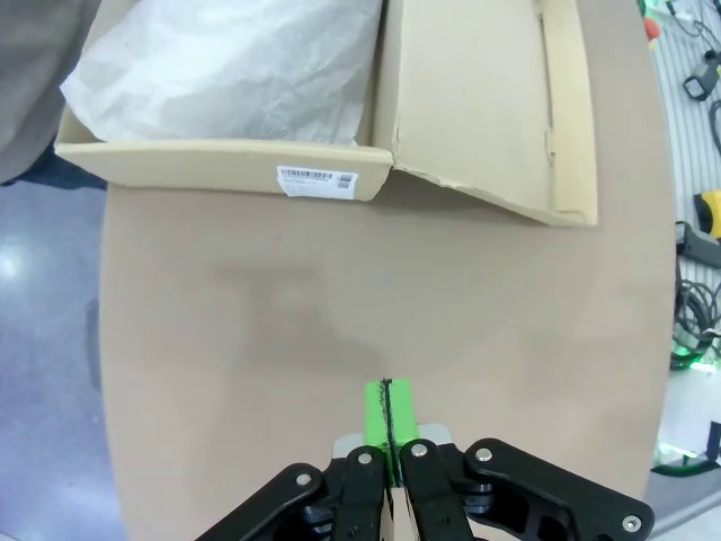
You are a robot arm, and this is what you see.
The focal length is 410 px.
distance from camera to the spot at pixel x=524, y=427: 35.6 centimeters
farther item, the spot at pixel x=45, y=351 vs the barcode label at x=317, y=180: the spot at pixel x=45, y=351
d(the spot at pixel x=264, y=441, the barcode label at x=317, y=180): 22.1 centimeters
